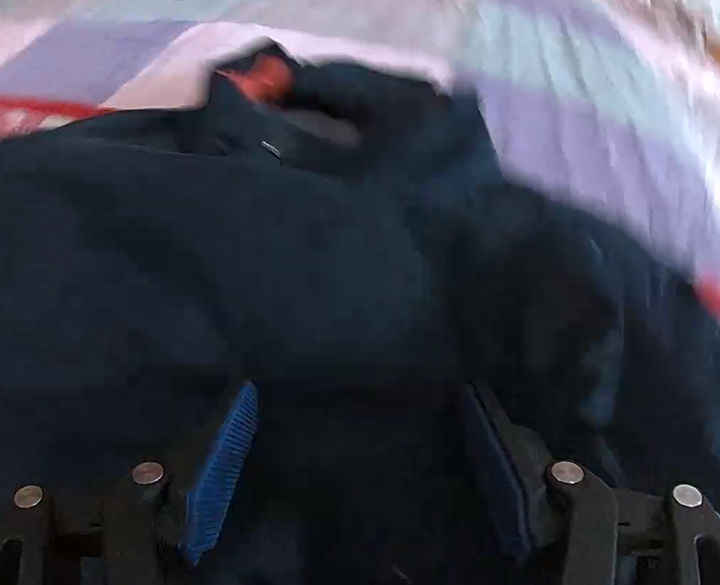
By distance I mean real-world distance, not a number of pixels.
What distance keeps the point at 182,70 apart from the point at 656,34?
39.79 inches

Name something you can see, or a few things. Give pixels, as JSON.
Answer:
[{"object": "jacket", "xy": [162, 258]}]

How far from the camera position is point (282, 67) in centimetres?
30.0

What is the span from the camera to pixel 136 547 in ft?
0.171

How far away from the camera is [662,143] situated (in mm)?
394

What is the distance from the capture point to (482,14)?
21.31 inches

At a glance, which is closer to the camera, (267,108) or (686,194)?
(267,108)

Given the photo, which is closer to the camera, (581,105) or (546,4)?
(581,105)

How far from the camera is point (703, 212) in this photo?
33.1cm

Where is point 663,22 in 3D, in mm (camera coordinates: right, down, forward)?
(831, -724, 802)

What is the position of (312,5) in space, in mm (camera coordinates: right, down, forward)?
(-66, -393, 505)

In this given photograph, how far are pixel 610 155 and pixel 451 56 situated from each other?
0.208 metres

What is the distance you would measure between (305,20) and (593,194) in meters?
0.400

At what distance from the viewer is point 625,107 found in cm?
43.0

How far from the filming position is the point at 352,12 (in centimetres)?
49.4

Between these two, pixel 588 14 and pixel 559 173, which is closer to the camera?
pixel 559 173

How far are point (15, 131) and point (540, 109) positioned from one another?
0.539 meters

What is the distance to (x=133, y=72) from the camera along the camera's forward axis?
15.15 inches
